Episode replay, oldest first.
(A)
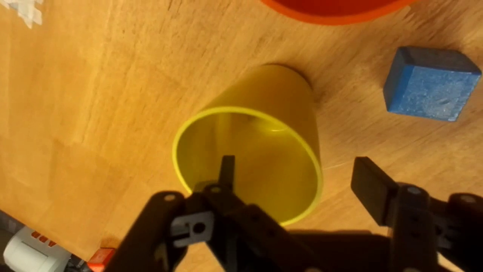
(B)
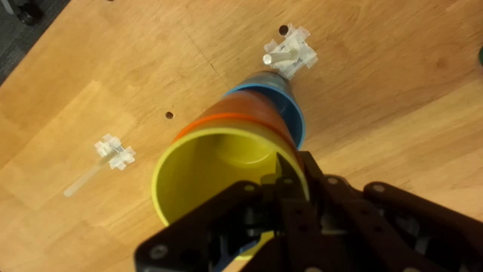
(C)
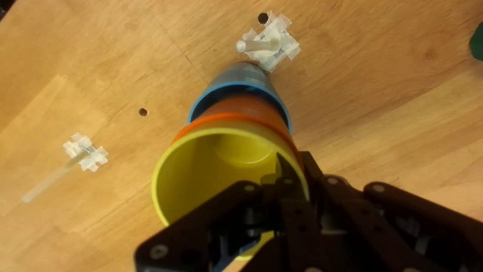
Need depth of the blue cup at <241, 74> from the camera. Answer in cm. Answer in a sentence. The blue cup at <241, 74> sits about 21.3 centimetres away.
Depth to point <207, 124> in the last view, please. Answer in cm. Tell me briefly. 14.1 centimetres or so.
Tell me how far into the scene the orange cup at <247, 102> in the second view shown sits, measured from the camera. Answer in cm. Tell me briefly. About 18.1 centimetres from the camera.
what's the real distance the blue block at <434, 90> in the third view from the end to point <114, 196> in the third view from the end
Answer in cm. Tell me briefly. Close to 34.0 centimetres.
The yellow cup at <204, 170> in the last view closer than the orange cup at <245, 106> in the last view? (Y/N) N
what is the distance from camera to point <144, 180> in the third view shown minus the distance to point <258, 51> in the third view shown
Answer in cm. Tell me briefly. Around 8.9 centimetres deeper.
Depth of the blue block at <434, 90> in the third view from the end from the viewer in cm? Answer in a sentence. The camera is 14.1 centimetres from the blue block at <434, 90> in the third view from the end.
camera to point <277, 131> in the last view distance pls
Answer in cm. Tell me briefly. Close to 15.1 centimetres.
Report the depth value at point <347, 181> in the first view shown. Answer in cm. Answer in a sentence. Point <347, 181> in the first view shown sits about 22.7 centimetres away.
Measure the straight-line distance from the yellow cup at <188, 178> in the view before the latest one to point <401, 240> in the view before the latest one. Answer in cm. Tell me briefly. About 13.5 centimetres apart.
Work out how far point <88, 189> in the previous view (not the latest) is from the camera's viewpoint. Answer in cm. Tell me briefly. Somewhere near 40.3 centimetres.
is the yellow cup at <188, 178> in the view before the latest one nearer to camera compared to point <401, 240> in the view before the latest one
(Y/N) N
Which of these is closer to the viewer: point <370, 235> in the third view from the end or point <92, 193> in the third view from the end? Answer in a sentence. Point <370, 235> in the third view from the end is closest.
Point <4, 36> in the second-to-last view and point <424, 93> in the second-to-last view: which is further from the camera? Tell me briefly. Point <4, 36> in the second-to-last view, by depth.
